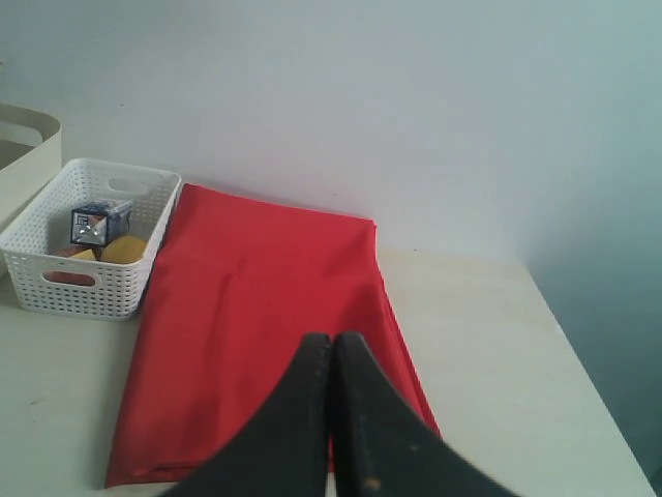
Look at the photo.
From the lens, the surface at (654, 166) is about 73.0 cm away.
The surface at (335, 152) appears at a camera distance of 71.5 cm.
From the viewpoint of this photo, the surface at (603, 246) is 81.2 cm away.
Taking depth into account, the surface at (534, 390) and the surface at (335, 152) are 39.5 cm apart.
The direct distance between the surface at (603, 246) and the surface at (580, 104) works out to 25.8 cm.
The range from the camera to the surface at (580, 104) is 67.5 cm.
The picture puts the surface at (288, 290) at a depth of 66.8 cm.
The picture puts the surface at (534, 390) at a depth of 61.5 cm.
